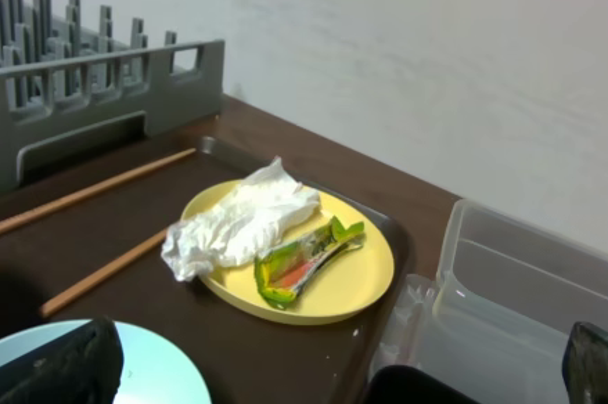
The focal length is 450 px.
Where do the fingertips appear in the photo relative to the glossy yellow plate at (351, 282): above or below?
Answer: below
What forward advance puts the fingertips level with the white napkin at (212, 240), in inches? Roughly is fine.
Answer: 9 inches
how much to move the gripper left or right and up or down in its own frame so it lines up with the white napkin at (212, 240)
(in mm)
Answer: left by 99 millimetres and down by 106 millimetres
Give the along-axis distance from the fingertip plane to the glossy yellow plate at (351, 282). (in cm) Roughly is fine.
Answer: 24 centimetres
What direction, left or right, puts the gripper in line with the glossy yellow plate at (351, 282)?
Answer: right
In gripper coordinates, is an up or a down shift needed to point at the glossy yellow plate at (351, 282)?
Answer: down
